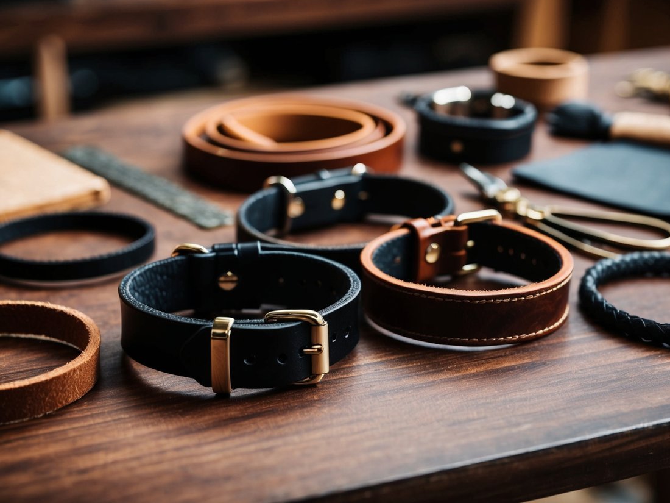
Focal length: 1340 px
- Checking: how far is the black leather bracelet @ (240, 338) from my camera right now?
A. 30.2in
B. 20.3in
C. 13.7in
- B
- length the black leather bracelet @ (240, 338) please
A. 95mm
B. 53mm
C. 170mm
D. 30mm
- A
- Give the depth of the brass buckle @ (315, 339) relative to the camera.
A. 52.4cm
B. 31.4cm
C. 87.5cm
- A
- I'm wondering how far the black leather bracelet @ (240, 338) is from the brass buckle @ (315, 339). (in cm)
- 3.0cm
